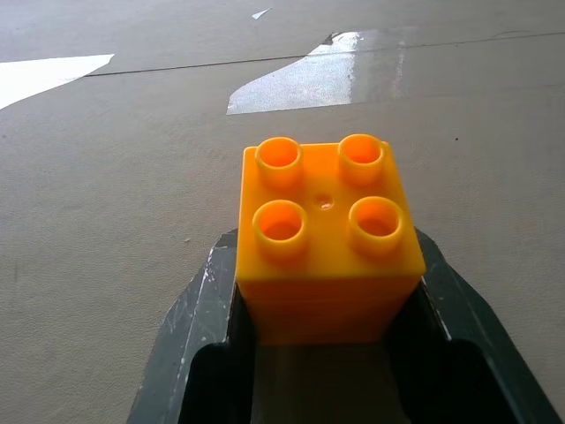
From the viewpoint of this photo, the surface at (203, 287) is 6.8 cm away.
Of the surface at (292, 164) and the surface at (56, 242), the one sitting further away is the surface at (56, 242).
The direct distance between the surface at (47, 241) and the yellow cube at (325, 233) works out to 10.0 cm.
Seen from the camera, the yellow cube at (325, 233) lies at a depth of 6.7 cm.
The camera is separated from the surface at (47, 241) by 11.6 cm.
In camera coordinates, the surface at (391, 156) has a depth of 8.0 cm.
